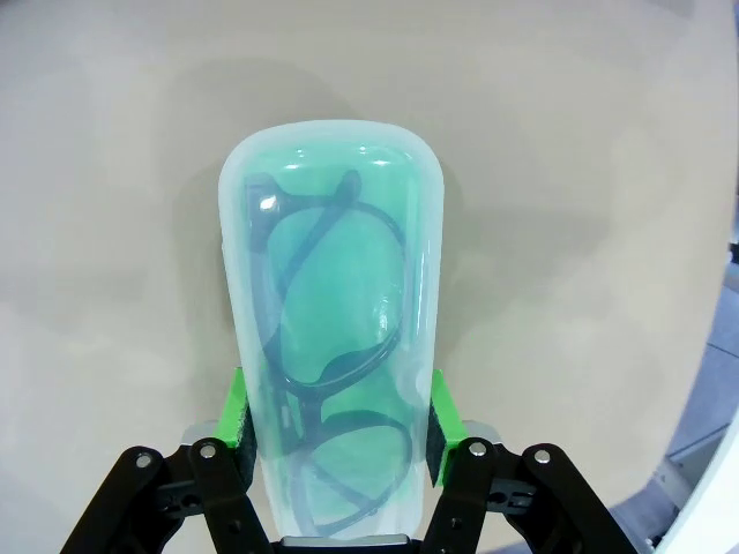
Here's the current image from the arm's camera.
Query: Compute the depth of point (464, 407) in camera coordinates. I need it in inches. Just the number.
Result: 7.4
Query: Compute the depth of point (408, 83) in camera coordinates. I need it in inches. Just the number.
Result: 5.2
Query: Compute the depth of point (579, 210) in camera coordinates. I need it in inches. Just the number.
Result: 6.2
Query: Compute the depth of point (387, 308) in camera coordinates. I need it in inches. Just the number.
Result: 4.3
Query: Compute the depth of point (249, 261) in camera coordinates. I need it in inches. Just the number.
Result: 4.1
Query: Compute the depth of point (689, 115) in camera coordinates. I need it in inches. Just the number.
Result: 5.9
